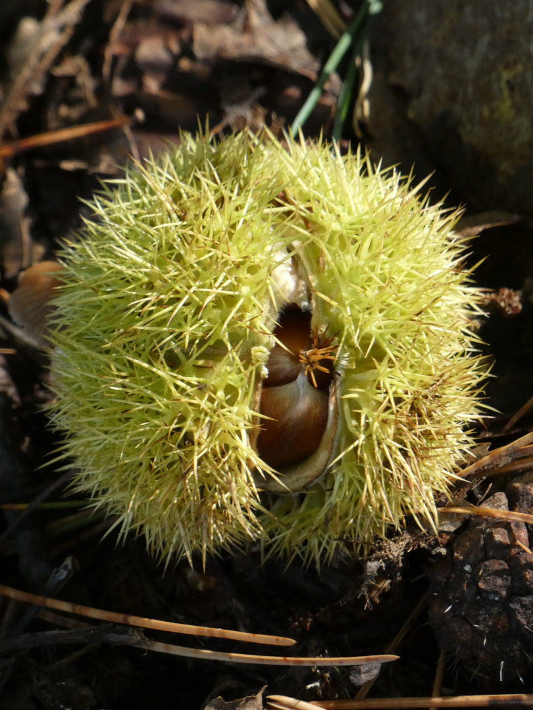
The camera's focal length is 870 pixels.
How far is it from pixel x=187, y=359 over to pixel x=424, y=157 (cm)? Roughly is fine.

8

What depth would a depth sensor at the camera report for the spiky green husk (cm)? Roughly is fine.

13

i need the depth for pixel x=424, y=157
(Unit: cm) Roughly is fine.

18

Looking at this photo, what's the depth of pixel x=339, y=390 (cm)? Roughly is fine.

13

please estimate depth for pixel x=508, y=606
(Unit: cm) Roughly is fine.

14

